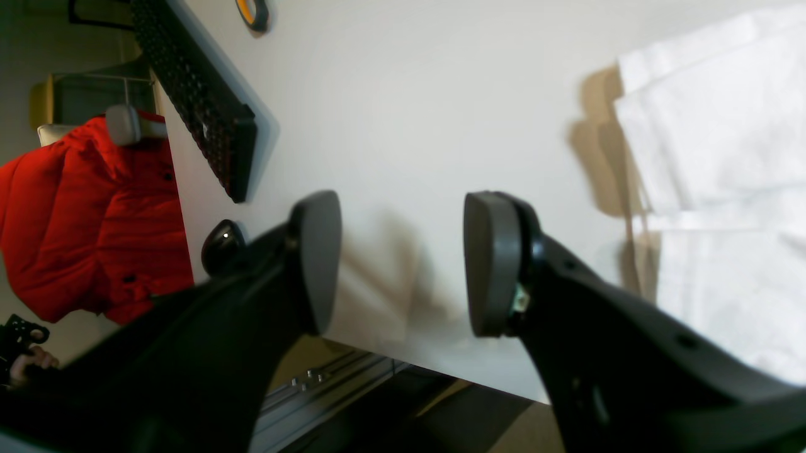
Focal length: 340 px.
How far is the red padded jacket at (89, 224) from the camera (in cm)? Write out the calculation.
Real size ≈ 53.6 cm
Edge pixels: (72, 129), (106, 317)
Apparent size = √((106 − 72)² + (317 − 129)²) = 191 px
Depth = focal length × real size ÷ apparent size = 340 × 53.6 ÷ 191 = 95.4 cm
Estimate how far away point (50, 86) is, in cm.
218.9
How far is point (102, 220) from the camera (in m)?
0.914
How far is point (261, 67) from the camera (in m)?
0.382
